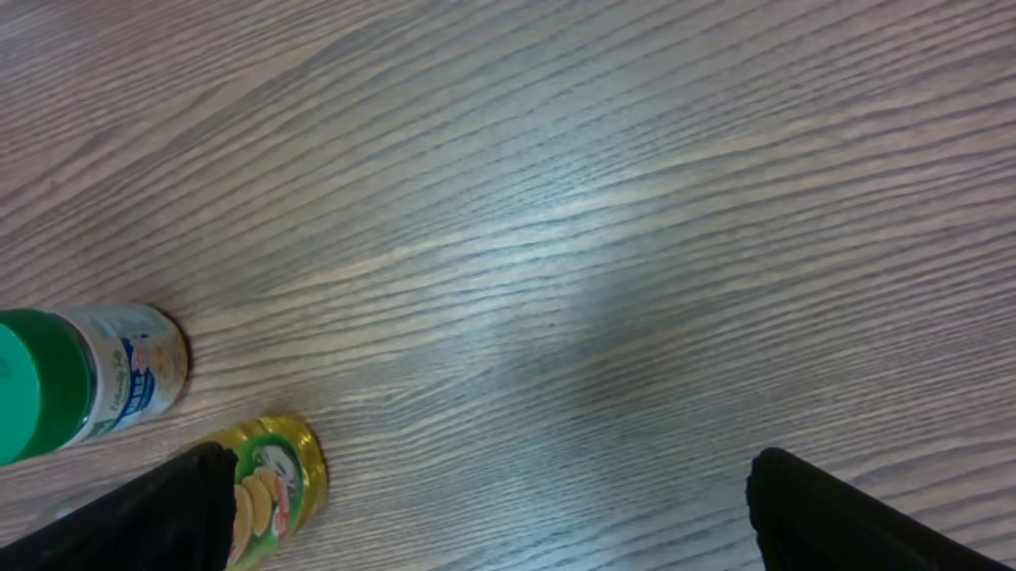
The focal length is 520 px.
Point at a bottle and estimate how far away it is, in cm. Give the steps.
Position in the image: (92, 359)
Opposite edges: (90, 306), (94, 436)
Apparent span = sqrt((94 - 90)**2 + (436 - 306)**2) = 130 px
Real span ~ 6.1 cm
Distance = focal length * real span / apparent span = 520 * 6.1 / 130 = 24.4 cm
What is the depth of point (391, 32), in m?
0.271
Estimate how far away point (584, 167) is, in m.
0.258
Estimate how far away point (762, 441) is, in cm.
24.8
